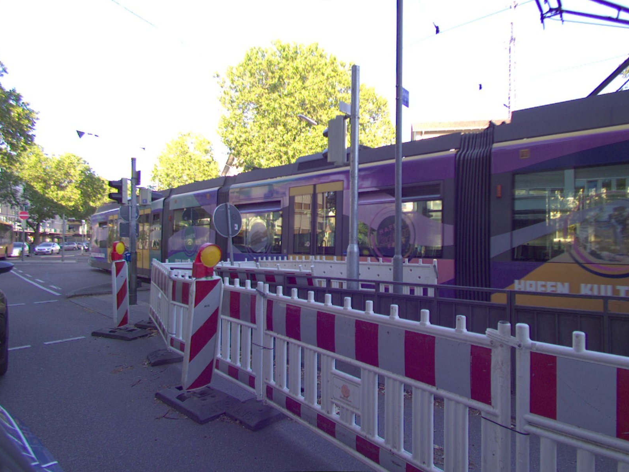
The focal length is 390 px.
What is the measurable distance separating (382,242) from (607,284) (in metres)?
3.29

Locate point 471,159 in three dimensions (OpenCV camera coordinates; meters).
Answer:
(2.42, -1.15, 5.94)

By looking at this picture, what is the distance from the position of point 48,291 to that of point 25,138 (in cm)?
3108

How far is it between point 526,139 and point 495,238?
1.42 meters

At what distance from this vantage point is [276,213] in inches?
352

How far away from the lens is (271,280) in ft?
18.2

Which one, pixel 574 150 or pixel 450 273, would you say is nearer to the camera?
pixel 574 150

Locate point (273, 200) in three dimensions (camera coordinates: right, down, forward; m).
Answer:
(-0.93, -0.79, 9.02)

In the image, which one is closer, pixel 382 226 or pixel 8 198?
pixel 382 226

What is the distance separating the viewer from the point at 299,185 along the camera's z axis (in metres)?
8.45

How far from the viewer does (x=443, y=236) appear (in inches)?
245

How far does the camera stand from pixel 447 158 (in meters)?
6.19

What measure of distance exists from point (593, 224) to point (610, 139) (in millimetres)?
1068

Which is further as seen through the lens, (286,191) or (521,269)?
(286,191)

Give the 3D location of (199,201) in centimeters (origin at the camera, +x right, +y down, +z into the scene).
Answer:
(-324, -93, 1121)

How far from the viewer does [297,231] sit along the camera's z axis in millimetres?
8501

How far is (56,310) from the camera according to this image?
28.4 ft

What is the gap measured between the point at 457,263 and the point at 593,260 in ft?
5.67

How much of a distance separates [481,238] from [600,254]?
4.87 feet

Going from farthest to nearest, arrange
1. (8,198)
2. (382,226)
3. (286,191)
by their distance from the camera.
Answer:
(8,198), (286,191), (382,226)

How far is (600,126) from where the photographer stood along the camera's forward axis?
4.92 m

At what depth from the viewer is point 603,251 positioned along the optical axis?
481cm

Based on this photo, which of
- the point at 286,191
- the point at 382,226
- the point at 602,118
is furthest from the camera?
the point at 286,191
